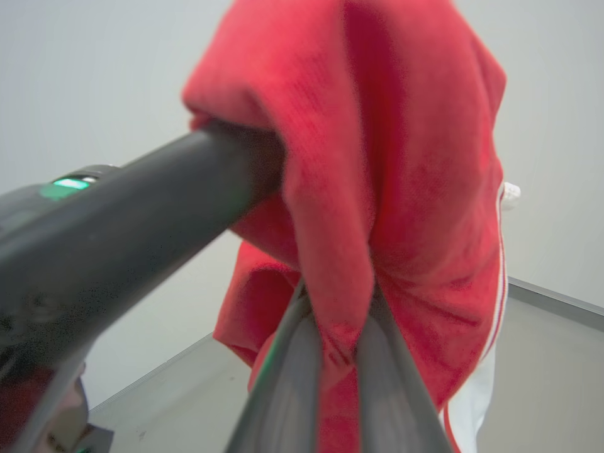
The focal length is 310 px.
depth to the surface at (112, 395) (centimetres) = 68.4
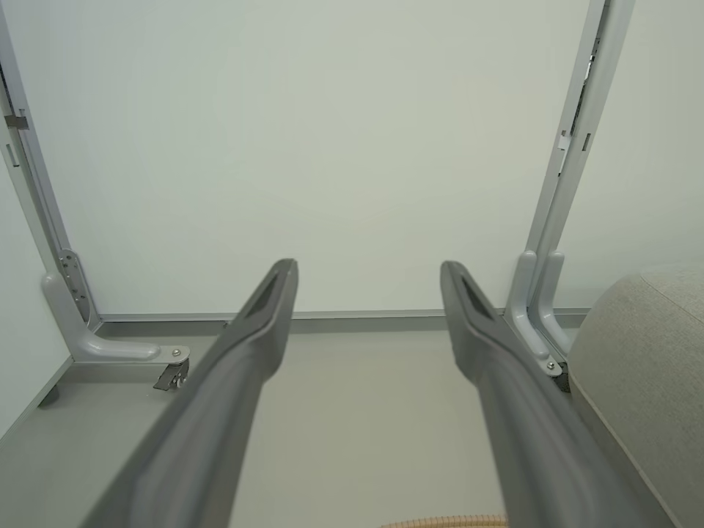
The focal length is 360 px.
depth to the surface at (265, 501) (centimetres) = 55.7
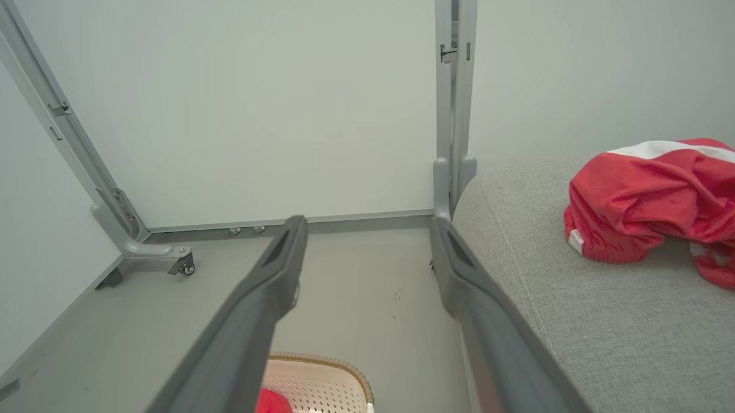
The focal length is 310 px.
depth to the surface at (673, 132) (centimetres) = 73.5
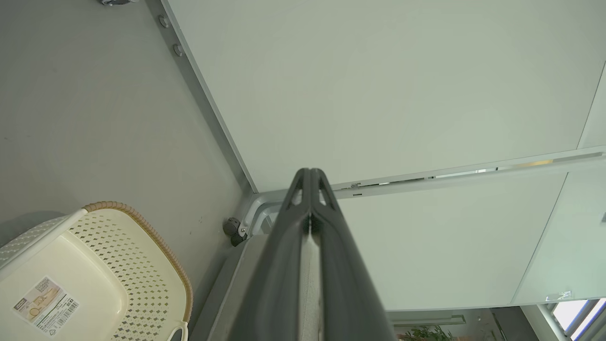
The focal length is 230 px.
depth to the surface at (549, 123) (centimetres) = 68.5
